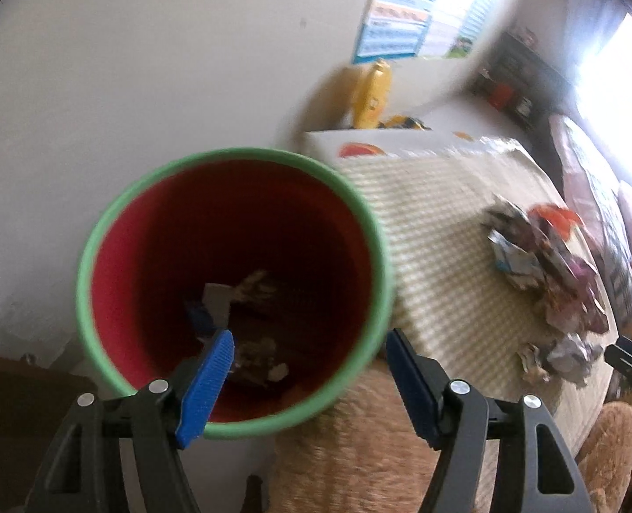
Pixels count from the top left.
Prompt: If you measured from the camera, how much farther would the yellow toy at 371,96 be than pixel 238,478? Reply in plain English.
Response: Depth difference is 13.5 centimetres.

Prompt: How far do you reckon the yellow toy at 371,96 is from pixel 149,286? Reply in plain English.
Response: I'd say 63.4 centimetres.

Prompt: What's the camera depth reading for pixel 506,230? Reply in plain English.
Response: I'd say 27.1 centimetres.

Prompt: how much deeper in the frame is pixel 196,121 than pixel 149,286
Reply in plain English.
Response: Depth difference is 12.7 centimetres.

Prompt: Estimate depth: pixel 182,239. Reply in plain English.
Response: It's about 28.4 centimetres away.

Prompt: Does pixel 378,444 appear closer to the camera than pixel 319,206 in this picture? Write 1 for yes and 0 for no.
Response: 1

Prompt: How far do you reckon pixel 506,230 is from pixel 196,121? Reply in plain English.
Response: They're about 48.5 centimetres apart.

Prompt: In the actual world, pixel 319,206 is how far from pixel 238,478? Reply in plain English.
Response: I get 62.3 centimetres.

